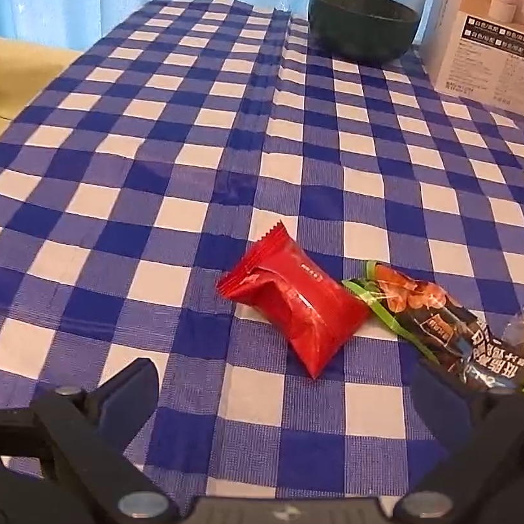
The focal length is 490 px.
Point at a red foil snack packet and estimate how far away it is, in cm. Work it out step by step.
Pixel: (275, 278)
Endpoints: (246, 254), (341, 345)
Apparent span = √((341 - 246)² + (345 - 254)²) = 132 px
Physical span ≈ 6.2 cm
Distance from the camera = focal length × physical span / apparent span = 490 × 6.2 / 132 = 23.0 cm
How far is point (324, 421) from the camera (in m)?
0.203
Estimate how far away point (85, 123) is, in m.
0.329
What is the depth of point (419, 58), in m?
0.547
